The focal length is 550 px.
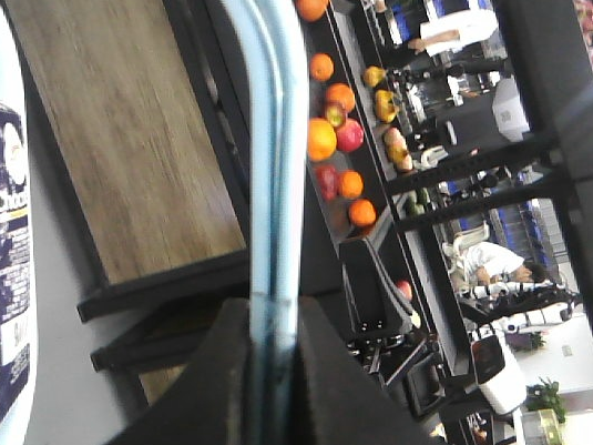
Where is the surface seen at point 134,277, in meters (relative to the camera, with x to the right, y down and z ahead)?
(-0.402, 0.138, 1.349)

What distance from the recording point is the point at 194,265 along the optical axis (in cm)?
128.6

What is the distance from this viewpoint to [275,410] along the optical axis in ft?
0.358

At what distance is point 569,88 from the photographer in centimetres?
127.7

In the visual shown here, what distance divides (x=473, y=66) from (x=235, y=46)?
2015 millimetres

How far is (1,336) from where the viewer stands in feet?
0.756

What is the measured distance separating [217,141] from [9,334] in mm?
975

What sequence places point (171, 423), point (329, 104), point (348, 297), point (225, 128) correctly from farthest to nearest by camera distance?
point (329, 104) > point (225, 128) > point (348, 297) > point (171, 423)

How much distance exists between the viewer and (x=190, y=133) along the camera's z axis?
1.210 metres

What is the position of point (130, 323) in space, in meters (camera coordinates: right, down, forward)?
(-0.466, 0.282, 1.530)

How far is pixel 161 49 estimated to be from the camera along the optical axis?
1.184 meters

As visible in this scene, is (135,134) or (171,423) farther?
(135,134)

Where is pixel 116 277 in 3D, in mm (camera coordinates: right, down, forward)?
(-452, 139, 1367)

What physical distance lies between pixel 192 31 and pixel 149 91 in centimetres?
17.3

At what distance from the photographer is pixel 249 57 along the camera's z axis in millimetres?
98

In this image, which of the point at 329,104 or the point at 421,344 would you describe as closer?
the point at 421,344

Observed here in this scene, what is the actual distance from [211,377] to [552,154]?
1.405m

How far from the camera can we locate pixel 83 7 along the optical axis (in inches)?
48.03

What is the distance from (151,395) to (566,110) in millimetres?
1218

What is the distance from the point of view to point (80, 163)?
4.343ft

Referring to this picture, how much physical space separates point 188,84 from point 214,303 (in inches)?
22.01

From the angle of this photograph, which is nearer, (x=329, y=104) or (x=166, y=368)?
(x=166, y=368)

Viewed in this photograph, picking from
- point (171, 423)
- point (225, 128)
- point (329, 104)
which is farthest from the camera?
point (329, 104)
